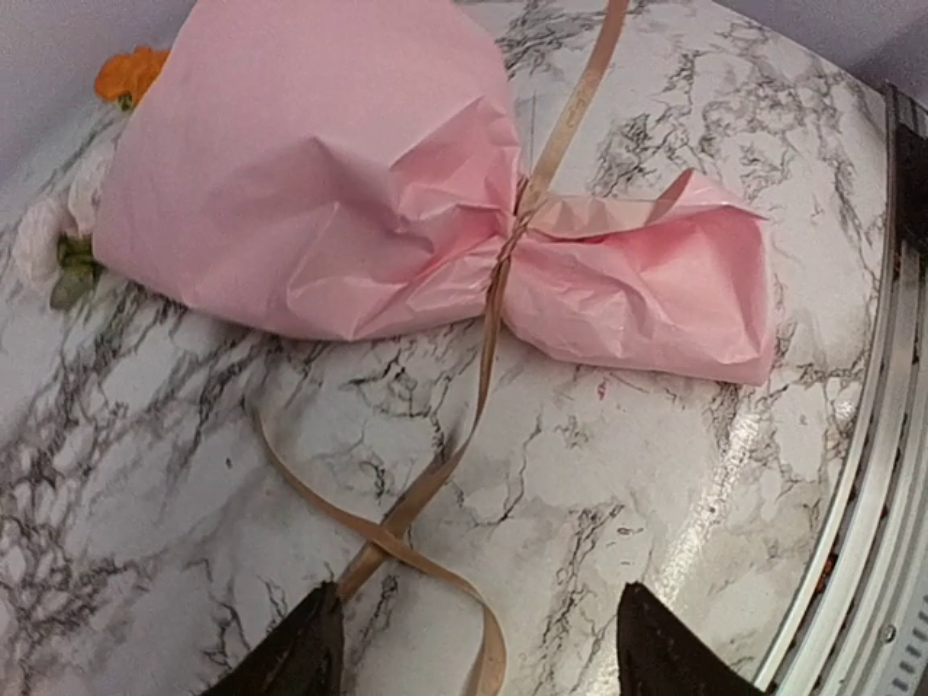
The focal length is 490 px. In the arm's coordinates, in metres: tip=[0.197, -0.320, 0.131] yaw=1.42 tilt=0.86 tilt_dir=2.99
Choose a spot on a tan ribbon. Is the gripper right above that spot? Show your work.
Tan ribbon: pixel (384, 544)
Spot straight below the gripper: (478, 590)
Error right in the image ~ -0.042 m
Error up in the image ~ 0.021 m
Image right, in the arm's axes = (cos(yaw), sin(yaw)) = (cos(1.42), sin(1.42)) = (0.150, 0.989)
Image up, in the arm's axes = (-sin(yaw), cos(yaw)) = (-0.989, 0.150)
Move = error right * image right + error up * image up = -0.042 * (0.150, 0.989) + 0.021 * (-0.989, 0.150) = (-0.027, -0.038) m
Goal = tip + move = (0.197, -0.320) + (-0.027, -0.038) = (0.170, -0.358) m
Length of the move = sqrt((-0.027)**2 + (-0.038)**2) = 0.047 m
Lined up (within 0.02 m)? 0.047 >= 0.02, so no
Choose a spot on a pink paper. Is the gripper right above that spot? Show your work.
Pink paper: pixel (313, 177)
Spot straight below the gripper: (478, 590)
Error right in the image ~ -0.067 m
Error up in the image ~ 0.160 m
Image right, in the arm's axes = (cos(yaw), sin(yaw)) = (cos(1.42), sin(1.42)) = (0.150, 0.989)
Image up, in the arm's axes = (-sin(yaw), cos(yaw)) = (-0.989, 0.150)
Move = error right * image right + error up * image up = -0.067 * (0.150, 0.989) + 0.160 * (-0.989, 0.150) = (-0.168, -0.042) m
Goal = tip + move = (0.197, -0.320) + (-0.168, -0.042) = (0.029, -0.362) m
Length of the move = sqrt((-0.168)**2 + (-0.042)**2) = 0.173 m
Lined up (within 0.02 m)? 0.173 >= 0.02, so no
